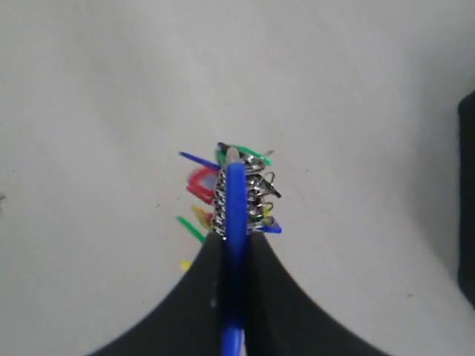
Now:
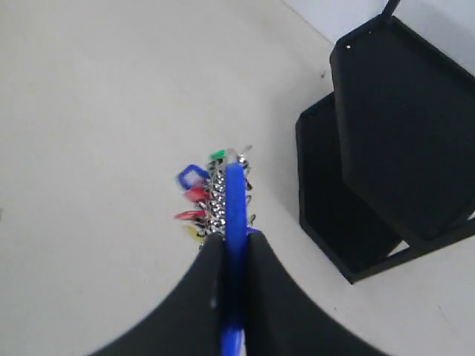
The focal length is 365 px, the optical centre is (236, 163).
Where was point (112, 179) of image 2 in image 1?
[163, 160]
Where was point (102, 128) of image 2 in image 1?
[155, 79]
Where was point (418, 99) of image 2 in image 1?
out of view
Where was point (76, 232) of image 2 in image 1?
[104, 238]
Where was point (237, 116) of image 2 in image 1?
[360, 79]
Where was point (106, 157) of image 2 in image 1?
[157, 125]
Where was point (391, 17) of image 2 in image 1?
out of view
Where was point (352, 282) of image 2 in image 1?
out of view
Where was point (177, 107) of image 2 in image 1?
[267, 55]
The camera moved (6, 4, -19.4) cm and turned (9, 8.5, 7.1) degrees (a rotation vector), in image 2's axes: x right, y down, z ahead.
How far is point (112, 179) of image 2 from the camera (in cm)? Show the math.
Same point in image 1: (163, 160)
Lens distortion: small
Corrected for the turn = (163, 160) rotated by (-9, -8.5, -7.1) degrees = (107, 232)
Shift in y = 232 − 179 = 53 px
Pixels from centre = 232 − 163 = 69 px
Depth = (focal length × move down − pixels from centre × move ahead) / shift = (365 × 4 − 69 × (-19.4)) / 53 = (1460 − (-1338.6)) / 53 = 2798.6 / 53 = 52.8 cm
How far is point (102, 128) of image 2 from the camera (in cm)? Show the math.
Same point in image 1: (155, 79)
Lens distortion: small
Corrected for the turn = (155, 79) rotated by (-9, -8.5, -7.1) degrees = (92, 149)
Shift in y = 149 − 128 = 21 px
Pixels from centre = 149 − 163 = -14 px
Depth = (focal length × move down − pixels from centre × move ahead) / shift = (365 × 4 − (-14) × (-19.4)) / 21 = (1460 − 271.6) / 21 = 1188.4 / 21 = 56.6 cm
